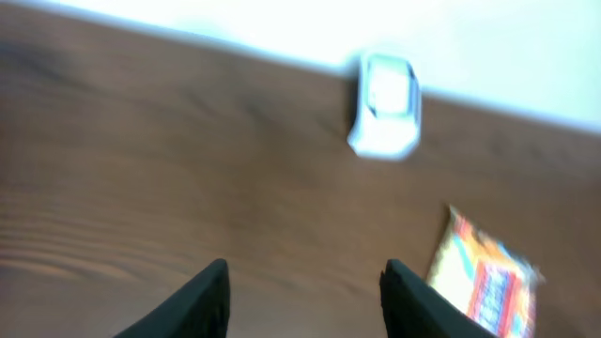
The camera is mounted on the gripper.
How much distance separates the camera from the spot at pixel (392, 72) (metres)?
0.456 m.
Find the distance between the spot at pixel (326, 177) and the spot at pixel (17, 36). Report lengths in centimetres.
47.4 cm.
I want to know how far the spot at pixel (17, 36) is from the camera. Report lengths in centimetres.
41.9 cm.
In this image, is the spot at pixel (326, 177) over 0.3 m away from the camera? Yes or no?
Yes.
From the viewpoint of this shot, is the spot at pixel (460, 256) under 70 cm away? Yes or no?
Yes.
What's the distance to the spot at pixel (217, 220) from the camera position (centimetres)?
38.9 cm.
